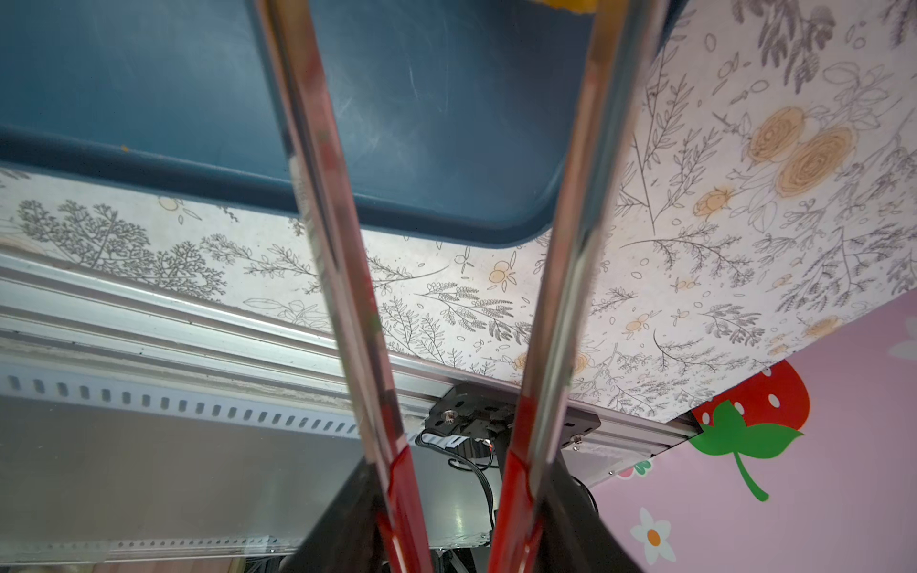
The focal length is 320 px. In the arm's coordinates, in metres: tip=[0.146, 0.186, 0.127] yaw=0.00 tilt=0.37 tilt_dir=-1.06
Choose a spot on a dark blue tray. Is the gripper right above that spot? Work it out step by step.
Dark blue tray: pixel (135, 102)
Spot straight below the gripper: (417, 239)
Offset right in the image ~ -0.099 m
Offset up in the image ~ 0.063 m
Image right, in the arm's axes = (cos(yaw), sin(yaw)) = (cos(0.00), sin(0.00)) = (1.000, 0.000)
Image up, in the arm's axes = (-sin(yaw), cos(yaw)) = (0.000, 1.000)
Move = offset right * image right + offset up * image up = -0.099 * (1.000, 0.000) + 0.063 * (0.000, 1.000) = (-0.099, 0.063) m
Goal = tip + move = (0.146, 0.186) + (-0.099, 0.063) = (0.047, 0.249) m
Length of the move = sqrt((-0.099)**2 + 0.063**2) = 0.117 m
Lined up (within 0.02 m)? 0.117 >= 0.02, so no
